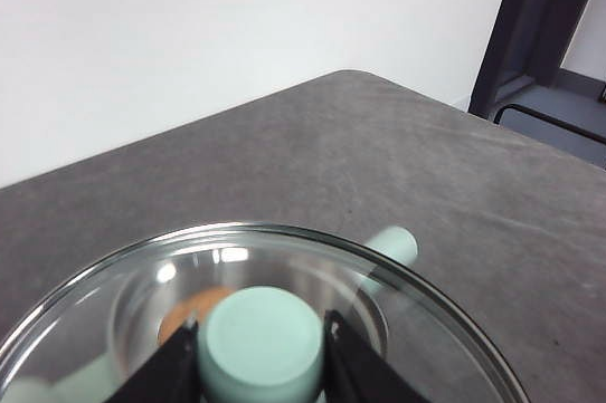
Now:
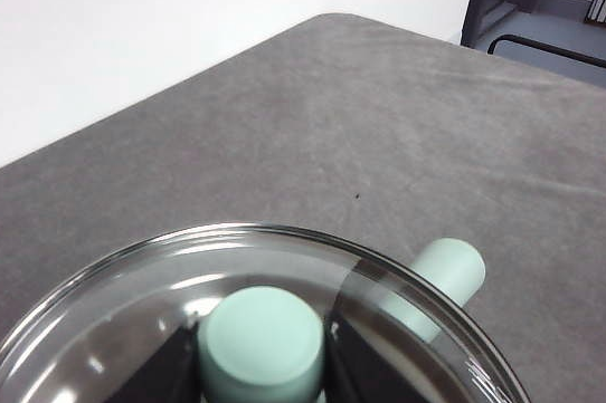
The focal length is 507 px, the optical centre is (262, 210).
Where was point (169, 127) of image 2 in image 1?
[208, 145]
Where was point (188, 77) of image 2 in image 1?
[227, 109]
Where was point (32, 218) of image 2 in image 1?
[100, 199]
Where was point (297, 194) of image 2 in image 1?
[303, 205]
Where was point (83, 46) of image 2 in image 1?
[151, 76]
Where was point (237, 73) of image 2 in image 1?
[267, 109]
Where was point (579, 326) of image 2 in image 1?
[503, 320]
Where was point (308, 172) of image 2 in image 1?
[313, 190]
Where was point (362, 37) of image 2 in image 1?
[373, 92]
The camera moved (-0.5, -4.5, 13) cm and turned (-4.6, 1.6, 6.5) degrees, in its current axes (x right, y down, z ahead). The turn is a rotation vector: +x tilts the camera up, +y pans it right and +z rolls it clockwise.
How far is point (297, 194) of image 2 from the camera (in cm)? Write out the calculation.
Same point in image 1: (303, 205)
Lens distortion: small
Corrected for the turn = (303, 205) rotated by (4.6, -1.6, -6.5) degrees = (286, 160)
Disparity in y = 160 - 194 = -34 px
Pixels from centre = 160 - 210 = -50 px
Depth = (focal length × move down - pixels from centre × move ahead) / disparity = (507 × (-4.5) - (-50) × 13) / (-34) = (-2281.5 - (-650)) / (-34) = -1631.5 / (-34) = 48.0 cm
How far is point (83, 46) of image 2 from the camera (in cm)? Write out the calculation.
Same point in image 1: (151, 76)
Lens distortion: small
Corrected for the turn = (151, 76) rotated by (4.6, -1.6, -6.5) degrees = (116, 45)
Disparity in x = 116 - 83 = 33 px
Pixels from centre = 116 - 262 = -146 px
Depth = (focal length × move right - pixels from centre × move ahead) / disparity = (507 × (-0.5) - (-146) × 13) / 33 = (-253.5 - (-1898)) / 33 = 1644.5 / 33 = 49.8 cm
